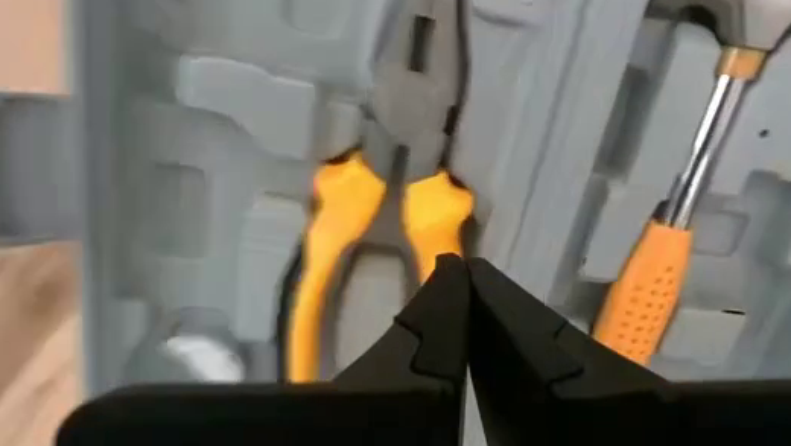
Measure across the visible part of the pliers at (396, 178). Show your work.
True size ≈ 4.3 cm
Edges: (331, 164), (472, 195)
Size in pixels = sqrt((472 - 331)^2 + (195 - 164)^2) = 144 px
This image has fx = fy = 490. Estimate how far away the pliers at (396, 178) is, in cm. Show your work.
Depth = focal length * true size / size in pixels = 490 * 4.3 / 144 = 14.6 cm
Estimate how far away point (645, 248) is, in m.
0.160
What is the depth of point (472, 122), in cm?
14.4
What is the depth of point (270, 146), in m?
0.144
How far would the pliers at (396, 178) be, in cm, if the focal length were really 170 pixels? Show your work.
Depth = focal length * true size / size in pixels = 170 * 4.3 / 144 = 5.1 cm
